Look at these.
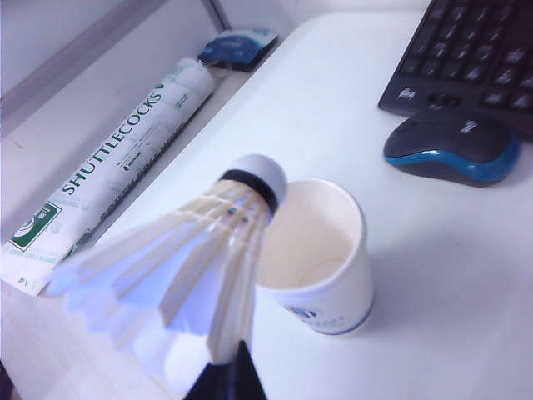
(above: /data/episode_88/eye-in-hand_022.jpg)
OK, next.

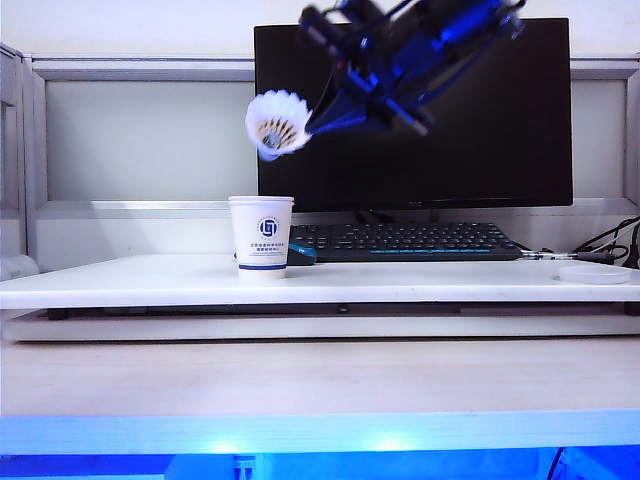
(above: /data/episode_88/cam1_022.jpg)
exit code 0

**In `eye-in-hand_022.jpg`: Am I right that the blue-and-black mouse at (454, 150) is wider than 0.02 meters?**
Yep

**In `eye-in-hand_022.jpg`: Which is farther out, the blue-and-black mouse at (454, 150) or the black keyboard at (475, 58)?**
The black keyboard

